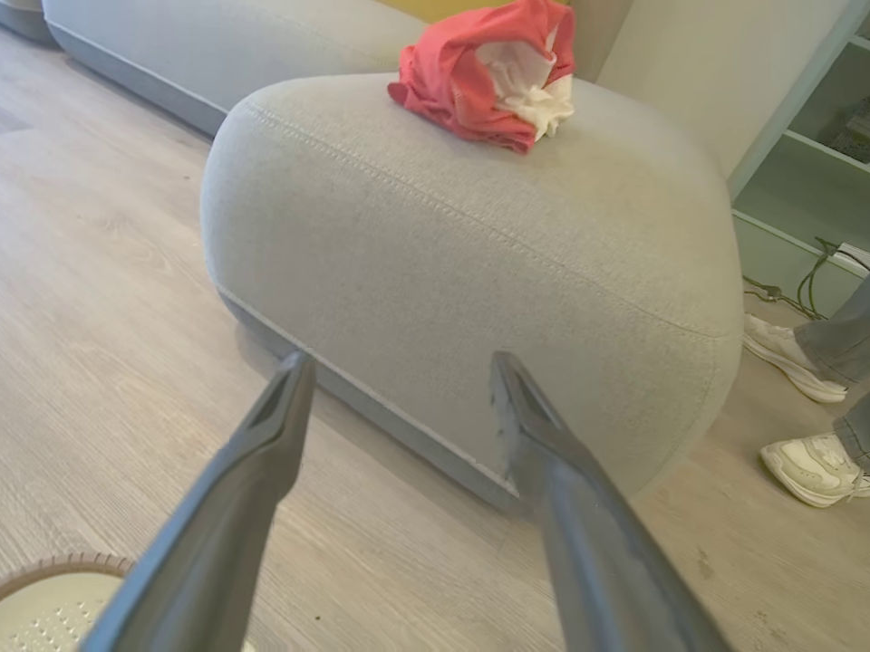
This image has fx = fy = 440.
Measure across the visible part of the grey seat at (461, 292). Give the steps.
Actual span ~ 55.5 cm
Edges: (214, 283), (743, 304)
Span in pixels = sqrt((743 - 214)**2 + (304 - 283)**2) = 529 px
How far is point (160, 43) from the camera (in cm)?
100.7
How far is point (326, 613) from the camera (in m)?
0.42
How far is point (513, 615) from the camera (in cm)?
46.5
